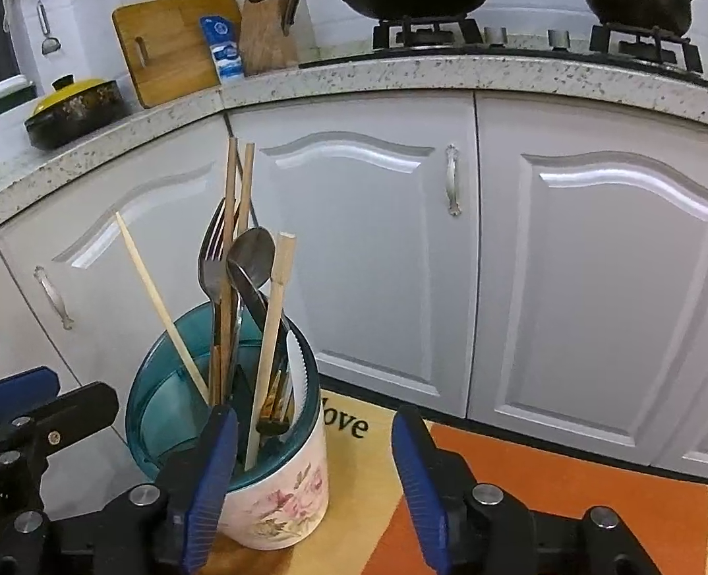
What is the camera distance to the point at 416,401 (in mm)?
885

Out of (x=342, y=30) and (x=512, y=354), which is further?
(x=342, y=30)

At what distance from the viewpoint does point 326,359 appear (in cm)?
97.5

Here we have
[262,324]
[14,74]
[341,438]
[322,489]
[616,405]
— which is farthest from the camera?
[14,74]

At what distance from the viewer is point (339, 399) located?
14.12 inches

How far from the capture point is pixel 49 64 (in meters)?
0.732

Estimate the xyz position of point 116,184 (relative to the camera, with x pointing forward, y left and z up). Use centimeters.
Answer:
(51.9, 34.9, 16.1)

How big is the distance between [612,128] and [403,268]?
421 mm

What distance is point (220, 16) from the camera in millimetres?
880

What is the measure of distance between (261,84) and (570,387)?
0.747m

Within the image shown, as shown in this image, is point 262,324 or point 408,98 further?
point 408,98

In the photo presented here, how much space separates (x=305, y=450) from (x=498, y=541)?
146 mm

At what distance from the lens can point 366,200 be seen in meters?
0.660

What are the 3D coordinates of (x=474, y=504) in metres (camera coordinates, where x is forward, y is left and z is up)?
(0.075, -0.027, -0.046)

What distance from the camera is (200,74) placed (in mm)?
880

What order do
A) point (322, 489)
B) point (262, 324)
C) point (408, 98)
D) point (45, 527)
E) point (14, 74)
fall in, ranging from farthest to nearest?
point (14, 74), point (408, 98), point (322, 489), point (262, 324), point (45, 527)

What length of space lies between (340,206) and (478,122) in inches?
11.20

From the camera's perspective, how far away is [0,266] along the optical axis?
0.378m

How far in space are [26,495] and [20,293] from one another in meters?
0.496

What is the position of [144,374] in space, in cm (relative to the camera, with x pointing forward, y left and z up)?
(22.9, 13.3, -5.5)

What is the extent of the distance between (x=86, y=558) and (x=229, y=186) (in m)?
0.213

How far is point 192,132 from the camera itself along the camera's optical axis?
2.055 ft

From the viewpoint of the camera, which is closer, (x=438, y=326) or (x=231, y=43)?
(x=438, y=326)
